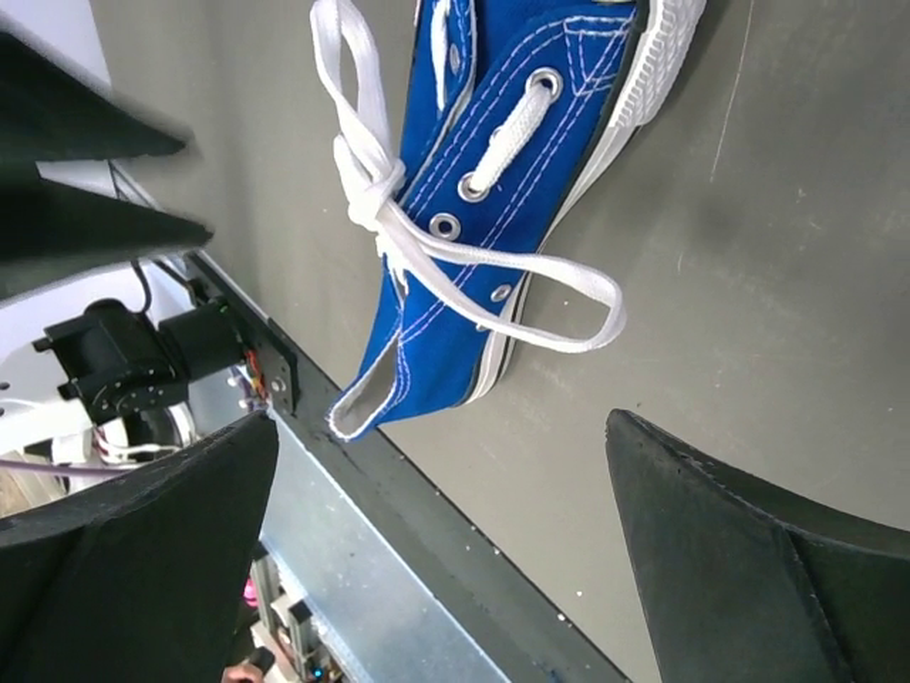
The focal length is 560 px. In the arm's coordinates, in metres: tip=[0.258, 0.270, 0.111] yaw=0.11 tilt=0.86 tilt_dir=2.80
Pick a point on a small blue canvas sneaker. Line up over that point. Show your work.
Small blue canvas sneaker: pixel (532, 91)
Where the gripper would land: (633, 307)
Offset right in the image: about -0.013 m
Offset up in the image: about 0.077 m
Image right, in the arm's axes = (cos(yaw), sin(yaw)) = (cos(0.11), sin(0.11)) = (0.994, 0.110)
Image up, in the arm's axes = (-sin(yaw), cos(yaw)) = (-0.110, 0.994)
Move = offset right * image right + offset up * image up = -0.013 * (0.994, 0.110) + 0.077 * (-0.110, 0.994) = (-0.021, 0.075) m
New position = tip + move = (0.258, 0.270) + (-0.021, 0.075) = (0.237, 0.345) m
Distance to move = sqrt((-0.021)^2 + 0.075^2) = 0.078 m
Lined up before the move (within 0.02 m)? 0.078 >= 0.02, so no
